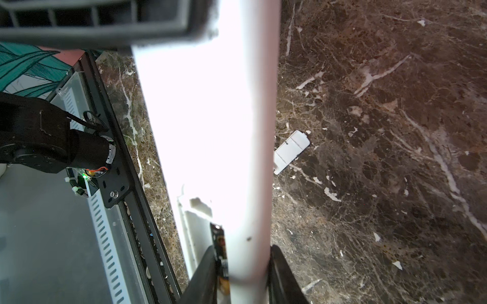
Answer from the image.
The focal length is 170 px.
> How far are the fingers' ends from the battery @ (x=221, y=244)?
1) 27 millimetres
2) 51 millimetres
1) 27 millimetres
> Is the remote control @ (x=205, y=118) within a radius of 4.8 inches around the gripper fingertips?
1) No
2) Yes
2) Yes
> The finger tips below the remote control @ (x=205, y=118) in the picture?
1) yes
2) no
1) yes
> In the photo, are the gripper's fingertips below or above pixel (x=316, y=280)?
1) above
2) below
1) above
